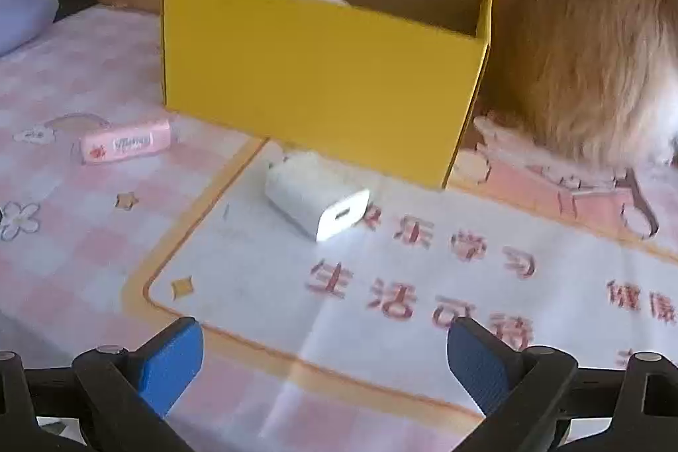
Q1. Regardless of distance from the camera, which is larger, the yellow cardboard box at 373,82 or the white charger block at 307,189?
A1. The yellow cardboard box

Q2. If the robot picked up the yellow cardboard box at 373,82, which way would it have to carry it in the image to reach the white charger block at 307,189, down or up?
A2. Down

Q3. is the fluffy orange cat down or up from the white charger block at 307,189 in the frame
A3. Up

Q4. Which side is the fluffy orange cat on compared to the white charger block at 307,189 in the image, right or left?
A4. Right

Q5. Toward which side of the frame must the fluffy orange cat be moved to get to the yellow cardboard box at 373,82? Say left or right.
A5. Left

